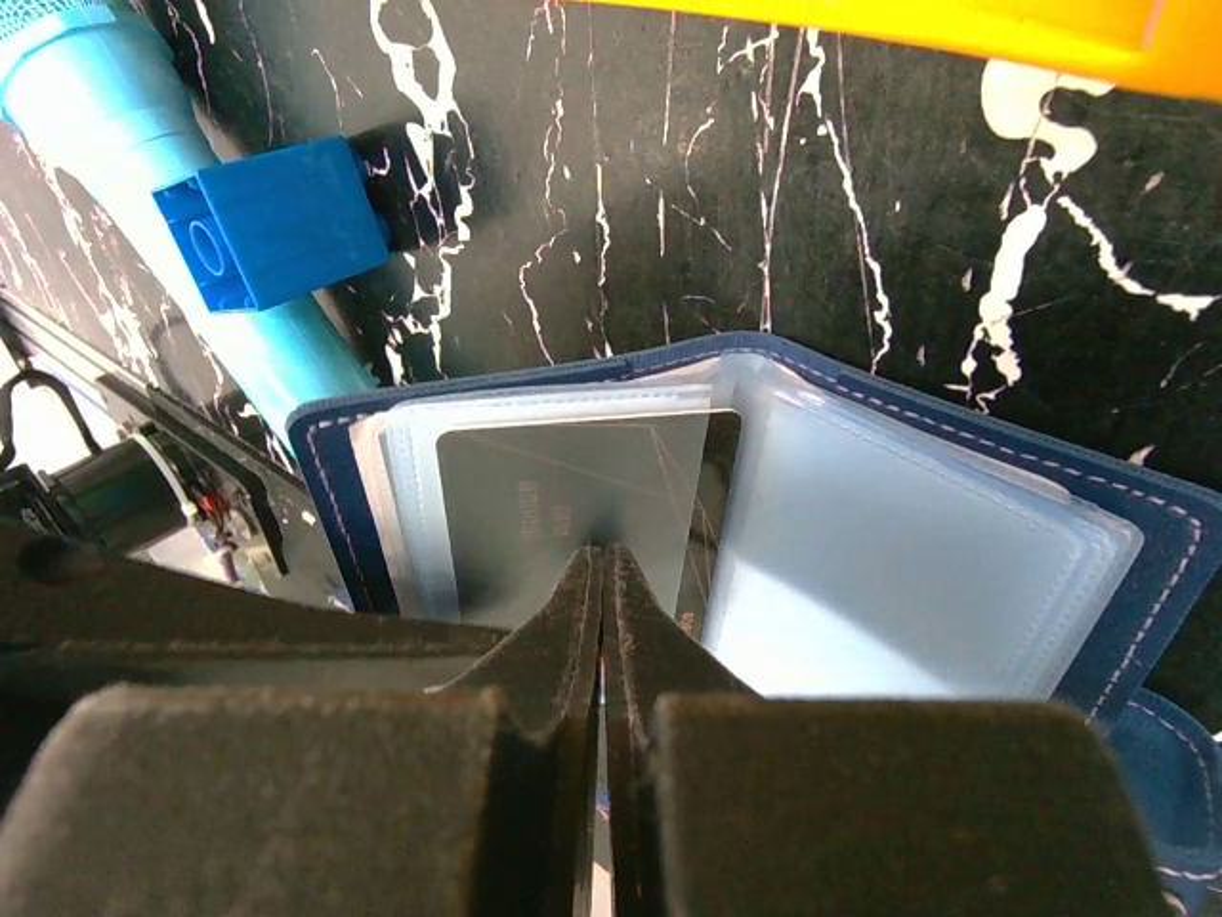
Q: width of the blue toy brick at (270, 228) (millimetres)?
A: 32 millimeters
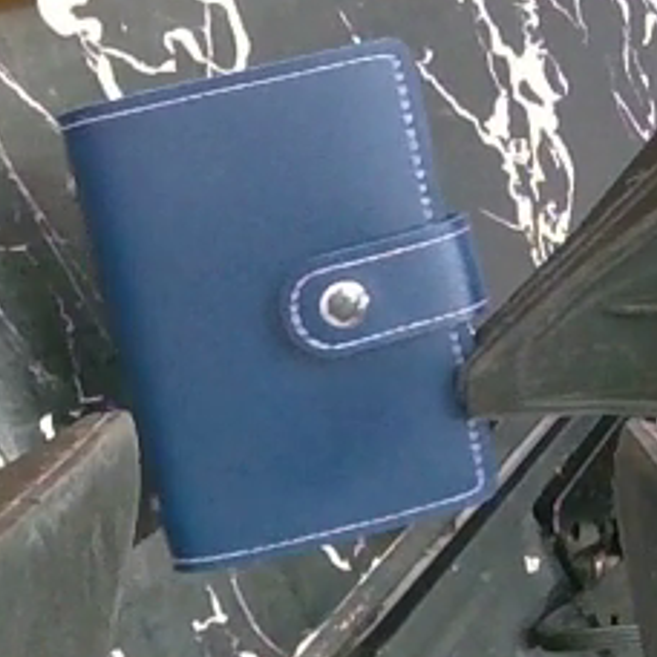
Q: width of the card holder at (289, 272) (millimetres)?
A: 78 millimeters
